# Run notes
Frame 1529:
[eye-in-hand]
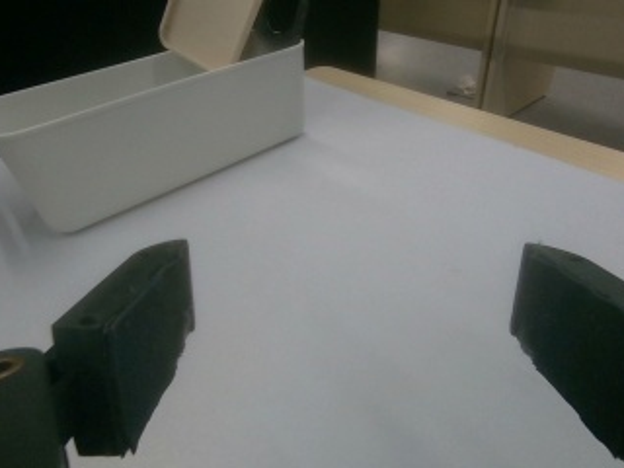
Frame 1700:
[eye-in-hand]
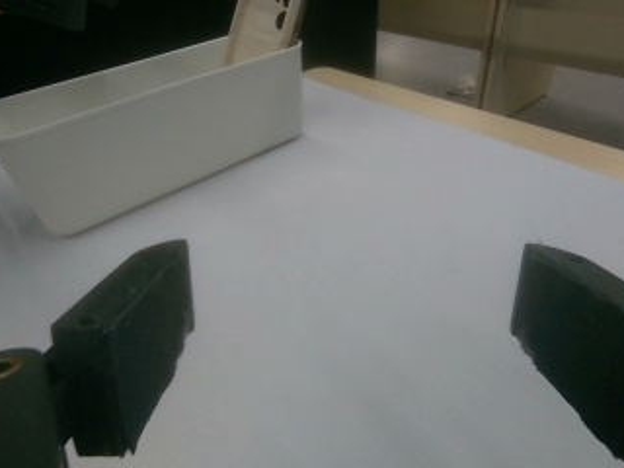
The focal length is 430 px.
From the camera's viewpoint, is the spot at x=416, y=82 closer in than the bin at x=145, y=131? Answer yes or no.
no
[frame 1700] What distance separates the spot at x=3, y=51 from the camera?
0.72 meters
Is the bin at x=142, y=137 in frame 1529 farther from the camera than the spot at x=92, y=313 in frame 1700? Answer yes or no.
yes
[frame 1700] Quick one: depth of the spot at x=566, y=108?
2.04 meters
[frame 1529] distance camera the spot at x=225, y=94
0.37 meters
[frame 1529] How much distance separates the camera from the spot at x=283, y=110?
0.42 meters
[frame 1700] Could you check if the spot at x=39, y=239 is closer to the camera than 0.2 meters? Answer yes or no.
no
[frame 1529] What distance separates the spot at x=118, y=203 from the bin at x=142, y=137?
0.06 meters
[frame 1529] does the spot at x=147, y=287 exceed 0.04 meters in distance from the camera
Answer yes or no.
yes
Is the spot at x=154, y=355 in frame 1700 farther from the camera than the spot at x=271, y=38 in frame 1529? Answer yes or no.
no
